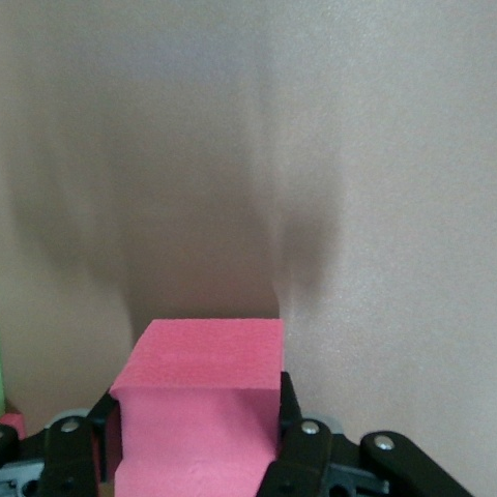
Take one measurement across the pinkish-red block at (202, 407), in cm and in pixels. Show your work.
Real span ≈ 5.1 cm
Edge pixels: (121, 407), (279, 407)
Span in the image = 279 - 121 = 158 px
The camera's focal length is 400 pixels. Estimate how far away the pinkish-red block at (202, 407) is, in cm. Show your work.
Depth = focal length × real span / span in the image = 400 × 5.1 / 158 = 12.9 cm
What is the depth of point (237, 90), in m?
0.16
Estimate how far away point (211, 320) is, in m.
0.18
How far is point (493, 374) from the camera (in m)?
0.18
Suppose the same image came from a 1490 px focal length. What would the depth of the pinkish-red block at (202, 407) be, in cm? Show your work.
Depth = focal length × real span / span in the image = 1490 × 5.1 / 158 = 48.1 cm
